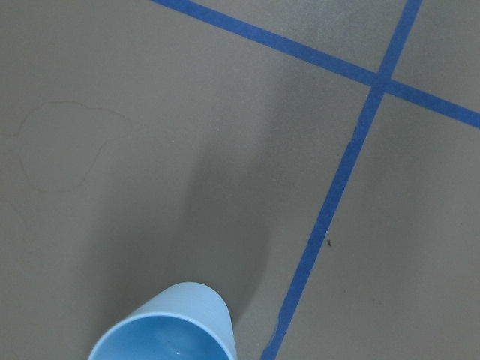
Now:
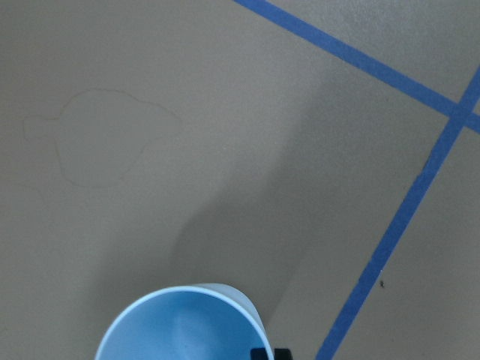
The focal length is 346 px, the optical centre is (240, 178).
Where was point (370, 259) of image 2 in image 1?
[316, 222]
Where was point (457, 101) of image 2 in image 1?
[376, 71]
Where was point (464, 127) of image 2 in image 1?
[385, 94]
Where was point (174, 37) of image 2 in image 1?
[115, 45]
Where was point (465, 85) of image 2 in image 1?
[381, 56]
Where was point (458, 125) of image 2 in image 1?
[380, 92]
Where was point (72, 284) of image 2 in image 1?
[55, 280]
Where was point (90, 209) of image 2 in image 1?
[61, 211]
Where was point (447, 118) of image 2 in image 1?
[369, 87]
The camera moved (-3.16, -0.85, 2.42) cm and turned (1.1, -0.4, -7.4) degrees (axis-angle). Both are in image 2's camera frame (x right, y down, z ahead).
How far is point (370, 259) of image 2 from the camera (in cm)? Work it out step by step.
In image 1: (316, 222)
Lens distortion: small
Corrected for the turn = (316, 222) rotated by (-1.1, 0.4, 7.4) degrees = (312, 238)
Disparity in x = 312 − 370 = -58 px
Pixels from centre = 312 − 240 = 72 px
Depth = (focal length × move right − pixels from centre × move ahead) / disparity = (346 × (-3.16) − 72 × 2.42) / (-58) = (-1093.36 − 174.24) / (-58) = -1267.6 / (-58) = 21.9 cm
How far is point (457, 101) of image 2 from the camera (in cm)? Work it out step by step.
In image 1: (376, 71)
Lens distortion: small
Corrected for the turn = (376, 71) rotated by (-1.1, 0.4, 7.4) degrees = (390, 96)
Disparity in x = 390 − 457 = -67 px
Pixels from centre = 390 − 240 = 150 px
Depth = (focal length × move right − pixels from centre × move ahead) / disparity = (346 × (-3.16) − 150 × 2.42) / (-67) = (-1093.36 − 363) / (-67) = -1456.36 / (-67) = 21.7 cm
